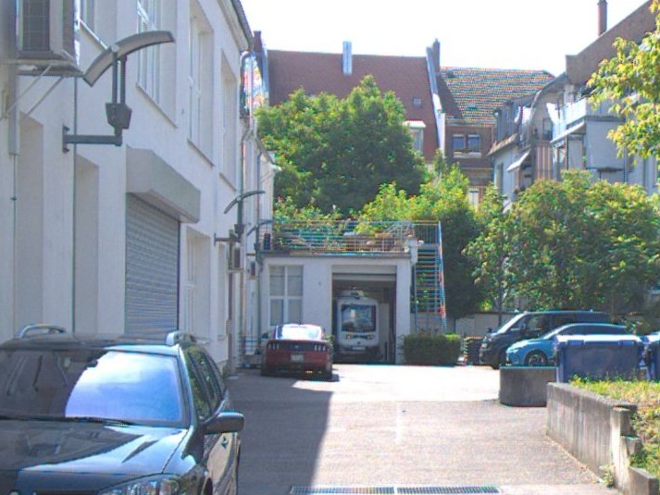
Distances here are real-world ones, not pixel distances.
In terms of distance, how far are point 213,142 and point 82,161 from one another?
14.9m

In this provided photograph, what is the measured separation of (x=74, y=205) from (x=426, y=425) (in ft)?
27.0

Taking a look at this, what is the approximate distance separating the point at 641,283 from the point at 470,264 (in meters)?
8.01

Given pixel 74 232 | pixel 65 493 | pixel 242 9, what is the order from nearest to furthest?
pixel 65 493
pixel 74 232
pixel 242 9

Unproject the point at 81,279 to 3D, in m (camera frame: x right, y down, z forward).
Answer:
(-3.02, 0.39, 18.76)

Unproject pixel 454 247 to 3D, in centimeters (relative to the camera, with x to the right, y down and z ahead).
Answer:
(564, -2, 6761)

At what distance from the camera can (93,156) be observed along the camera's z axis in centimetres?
1838

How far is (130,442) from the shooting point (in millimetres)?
8182

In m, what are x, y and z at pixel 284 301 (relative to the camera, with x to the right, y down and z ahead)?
(-1.69, 1.93, 56.98)

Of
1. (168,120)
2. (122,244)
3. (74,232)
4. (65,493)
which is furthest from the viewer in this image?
(168,120)

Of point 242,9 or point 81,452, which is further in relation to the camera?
point 242,9

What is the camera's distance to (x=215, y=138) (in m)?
33.4

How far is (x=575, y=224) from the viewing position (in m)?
61.9

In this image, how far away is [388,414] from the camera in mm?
24741

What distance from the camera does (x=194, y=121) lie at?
31.6 meters

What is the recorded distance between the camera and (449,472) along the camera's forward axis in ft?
52.8

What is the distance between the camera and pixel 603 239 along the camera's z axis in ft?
201

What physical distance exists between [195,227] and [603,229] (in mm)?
34895

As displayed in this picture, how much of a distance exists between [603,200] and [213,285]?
109 ft

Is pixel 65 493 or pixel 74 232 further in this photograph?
pixel 74 232

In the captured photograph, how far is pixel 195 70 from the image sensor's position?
31719 mm

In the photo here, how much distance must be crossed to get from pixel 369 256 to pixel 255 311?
4.68m
